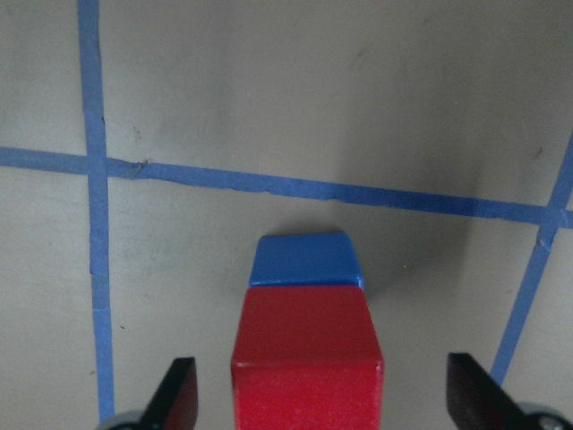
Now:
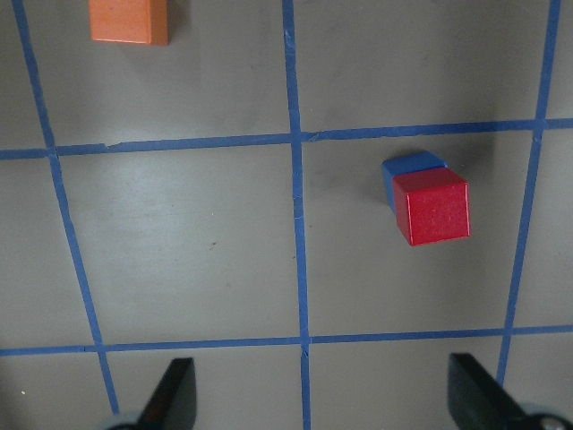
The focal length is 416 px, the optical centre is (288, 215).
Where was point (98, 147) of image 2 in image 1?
out of view
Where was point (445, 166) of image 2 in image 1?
[358, 283]
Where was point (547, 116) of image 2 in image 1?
[569, 206]
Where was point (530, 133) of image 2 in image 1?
[534, 229]
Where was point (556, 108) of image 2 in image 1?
out of view
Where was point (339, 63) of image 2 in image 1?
[188, 35]
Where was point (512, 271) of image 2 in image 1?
out of view
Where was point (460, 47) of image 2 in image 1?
[430, 47]
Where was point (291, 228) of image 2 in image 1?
[87, 326]
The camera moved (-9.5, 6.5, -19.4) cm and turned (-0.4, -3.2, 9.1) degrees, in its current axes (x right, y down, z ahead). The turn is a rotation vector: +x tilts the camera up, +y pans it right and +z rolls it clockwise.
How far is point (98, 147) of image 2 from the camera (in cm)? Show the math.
In image 1: out of view, so can't triangulate
Depth ≈ 41.4 cm
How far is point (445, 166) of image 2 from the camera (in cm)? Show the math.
In image 1: (358, 283)
Lens distortion: small
Corrected for the turn = (358, 283) rotated by (0.4, 3.2, -9.1) degrees = (392, 267)
Parallax in y = 267 - 166 = 101 px
Pixels from centre = 267 - 215 = 52 px
Depth = (focal length * move down - pixels from centre * move ahead) / parallax = (416 * 6.5 - 52 * (-19.4)) / 101 = (2704 - (-1008.8)) / 101 = 3712.8 / 101 = 36.8 cm
